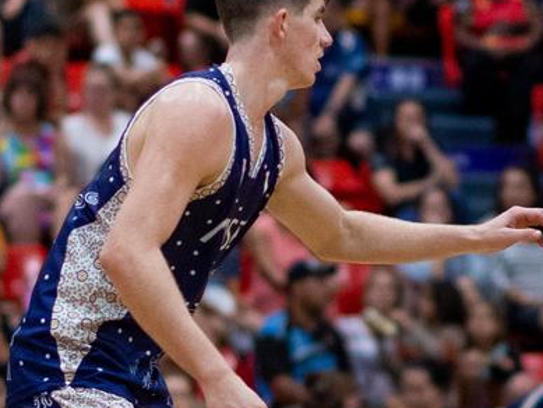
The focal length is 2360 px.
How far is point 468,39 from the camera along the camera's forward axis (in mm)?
16956

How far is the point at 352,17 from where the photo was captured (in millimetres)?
17094

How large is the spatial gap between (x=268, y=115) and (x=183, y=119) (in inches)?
14.4

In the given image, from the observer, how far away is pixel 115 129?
13401mm

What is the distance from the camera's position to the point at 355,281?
13.9 meters

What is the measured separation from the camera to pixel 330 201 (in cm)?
523

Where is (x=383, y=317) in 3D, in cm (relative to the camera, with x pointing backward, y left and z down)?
(-1284, -61, 62)

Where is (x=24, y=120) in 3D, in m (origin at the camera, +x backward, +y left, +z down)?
(-13.73, 1.42, -0.48)

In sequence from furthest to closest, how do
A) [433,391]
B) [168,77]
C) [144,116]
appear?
[168,77] > [433,391] > [144,116]

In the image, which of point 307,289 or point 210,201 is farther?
point 307,289

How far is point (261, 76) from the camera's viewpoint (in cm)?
491

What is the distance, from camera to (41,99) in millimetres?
14052

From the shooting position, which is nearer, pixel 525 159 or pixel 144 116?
pixel 144 116

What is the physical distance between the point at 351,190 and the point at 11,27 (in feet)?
7.94

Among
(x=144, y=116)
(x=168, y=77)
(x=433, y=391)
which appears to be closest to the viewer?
(x=144, y=116)

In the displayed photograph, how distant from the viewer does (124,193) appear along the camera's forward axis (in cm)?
485

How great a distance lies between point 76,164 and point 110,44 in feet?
6.06

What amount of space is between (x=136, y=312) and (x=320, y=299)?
783 centimetres

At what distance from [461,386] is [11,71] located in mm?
3218

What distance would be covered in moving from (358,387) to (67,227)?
7.67 meters

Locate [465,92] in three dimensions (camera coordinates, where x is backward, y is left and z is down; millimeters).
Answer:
(-17080, -1405, -804)

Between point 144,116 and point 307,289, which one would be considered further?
point 307,289

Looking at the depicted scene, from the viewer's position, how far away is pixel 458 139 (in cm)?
1671
